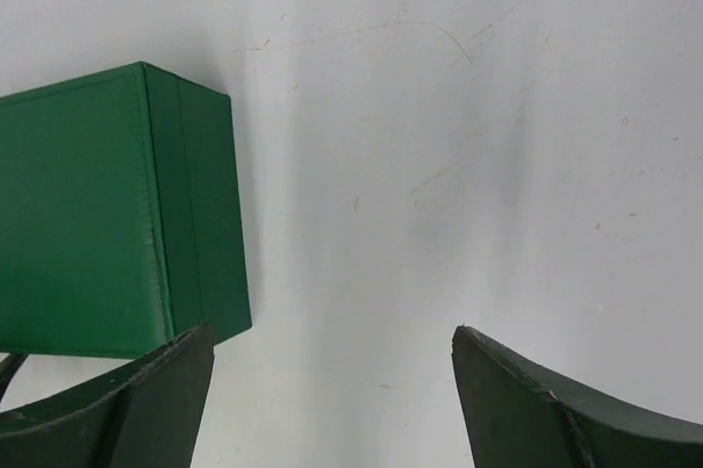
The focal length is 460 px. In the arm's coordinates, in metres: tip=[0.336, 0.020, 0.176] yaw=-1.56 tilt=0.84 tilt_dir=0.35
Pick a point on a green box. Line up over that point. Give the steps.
Green box: at (102, 237)
Spot straight below the gripper: (419, 282)
Gap right in the picture: about -0.173 m
Gap up in the picture: about 0.031 m
Picture right, in the arm's axes = (cos(yaw), sin(yaw)) = (cos(-1.56), sin(-1.56)) = (0.011, -1.000)
Picture up, in the arm's axes = (-sin(yaw), cos(yaw)) = (1.000, 0.011)
Move = gap right * picture right + gap up * picture up = -0.173 * (0.011, -1.000) + 0.031 * (1.000, 0.011) = (0.029, 0.173) m
Target = tip + move = (0.336, 0.020) + (0.029, 0.173) = (0.365, 0.193) m
Length of the move = sqrt(0.029^2 + 0.173^2) = 0.175 m
Lined up before the move (within 0.02 m)? 0.175 >= 0.02, so no
